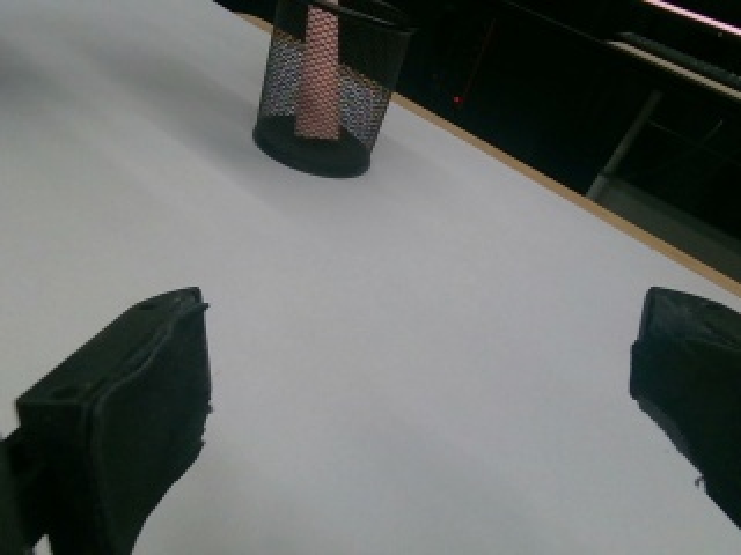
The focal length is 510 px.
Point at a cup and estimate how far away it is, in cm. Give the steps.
Pixel: (325, 89)
Endpoints: (267, 67), (388, 97)
Span in pixels = √((388 − 267)² + (97 − 67)²) = 125 px
True span ≈ 7.6 cm
Distance = focal length × true span ÷ span in pixels = 510 × 7.6 ÷ 125 = 31.0 cm
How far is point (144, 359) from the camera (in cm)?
6.7
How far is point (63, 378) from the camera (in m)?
0.062
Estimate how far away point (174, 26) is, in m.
0.480
